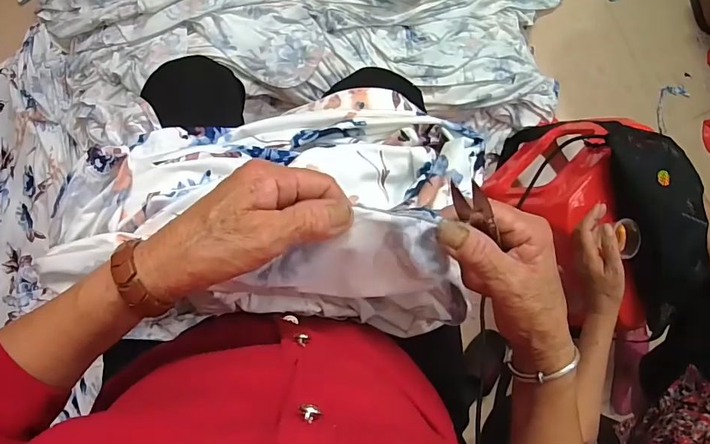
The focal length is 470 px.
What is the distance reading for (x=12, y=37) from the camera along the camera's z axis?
2.386ft

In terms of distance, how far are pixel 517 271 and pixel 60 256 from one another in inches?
12.48

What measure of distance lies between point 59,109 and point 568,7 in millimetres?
1061

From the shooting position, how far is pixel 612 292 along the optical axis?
19.78 inches

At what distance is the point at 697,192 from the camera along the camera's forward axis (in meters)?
0.52

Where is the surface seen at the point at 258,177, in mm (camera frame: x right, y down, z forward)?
(-49, -24, 236)

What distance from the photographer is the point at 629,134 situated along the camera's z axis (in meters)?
0.53

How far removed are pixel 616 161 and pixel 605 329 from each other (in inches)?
8.49

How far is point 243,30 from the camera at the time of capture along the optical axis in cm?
65.4

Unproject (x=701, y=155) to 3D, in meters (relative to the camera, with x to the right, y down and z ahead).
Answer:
(0.889, -0.219, 0.940)

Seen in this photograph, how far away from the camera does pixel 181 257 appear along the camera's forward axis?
0.22 metres

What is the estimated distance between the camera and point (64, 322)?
0.21 metres

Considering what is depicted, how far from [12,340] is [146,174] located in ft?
0.53

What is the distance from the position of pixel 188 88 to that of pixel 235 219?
0.26m

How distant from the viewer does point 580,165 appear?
0.62 meters

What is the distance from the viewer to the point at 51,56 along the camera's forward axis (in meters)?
0.70

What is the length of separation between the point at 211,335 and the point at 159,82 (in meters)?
0.25

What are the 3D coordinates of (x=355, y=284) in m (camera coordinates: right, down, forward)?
(0.001, 0.041, 0.302)
